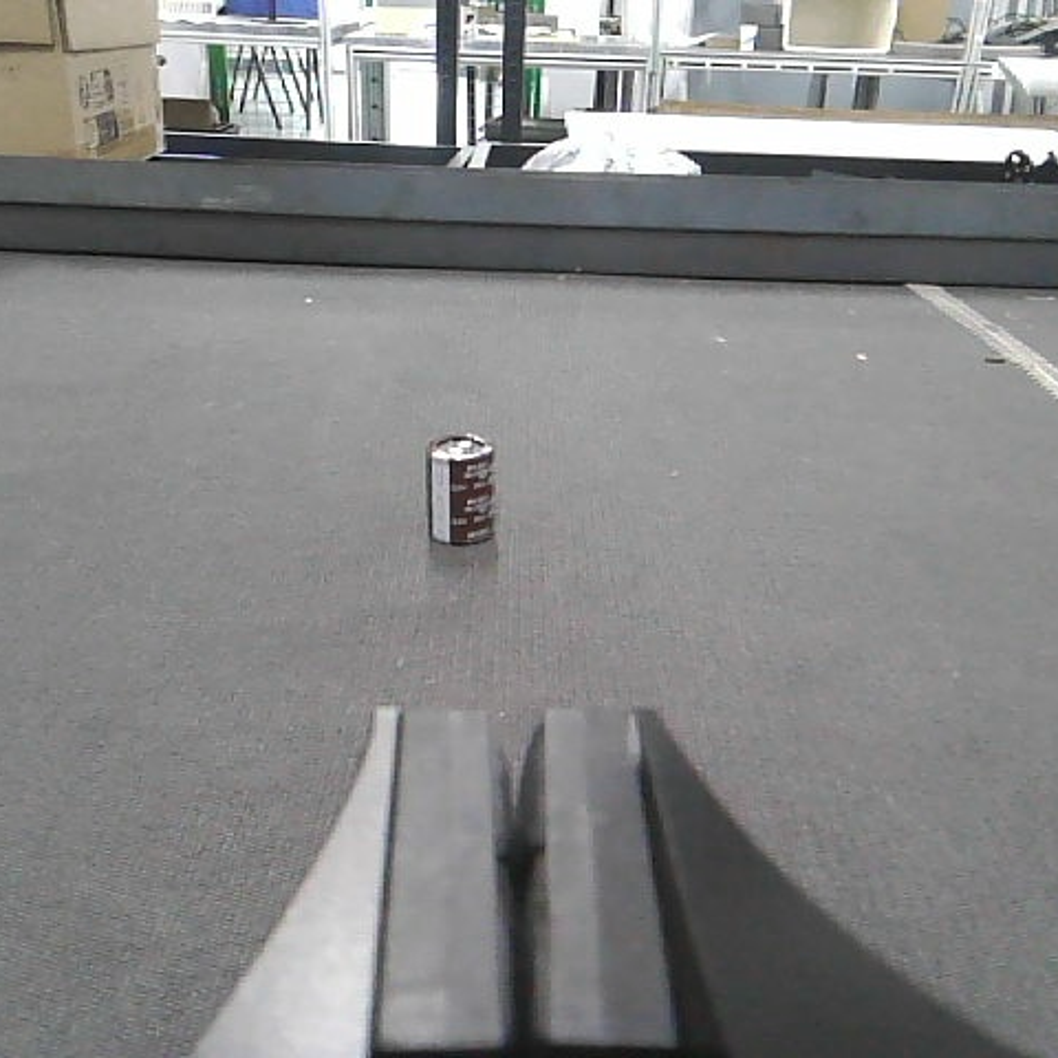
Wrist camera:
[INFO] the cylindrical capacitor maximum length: 48 mm
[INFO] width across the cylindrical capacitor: 29 mm
